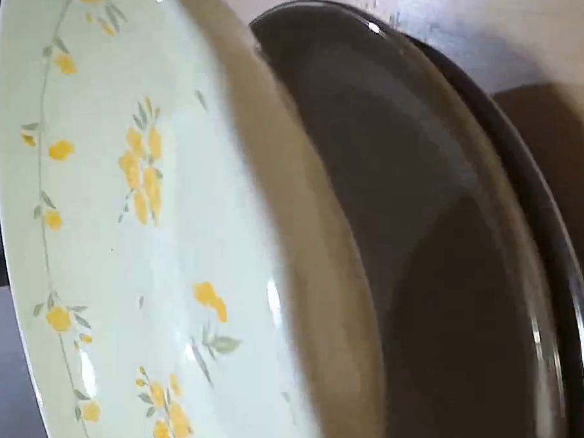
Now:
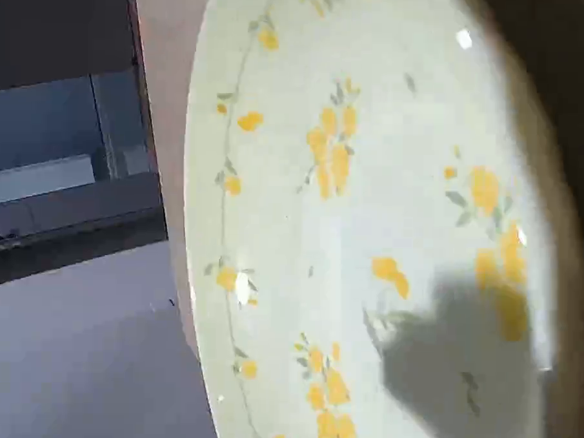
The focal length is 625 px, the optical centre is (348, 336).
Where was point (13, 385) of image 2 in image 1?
out of view
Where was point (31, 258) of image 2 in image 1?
out of view
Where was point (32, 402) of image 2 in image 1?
out of view
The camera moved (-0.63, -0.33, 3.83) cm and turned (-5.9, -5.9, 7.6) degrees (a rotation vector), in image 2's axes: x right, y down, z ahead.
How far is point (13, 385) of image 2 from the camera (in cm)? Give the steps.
In image 1: out of view, so can't triangulate
Depth: about 213.1 cm
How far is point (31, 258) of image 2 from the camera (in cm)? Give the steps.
In image 1: out of view, so can't triangulate
Depth: about 332.3 cm
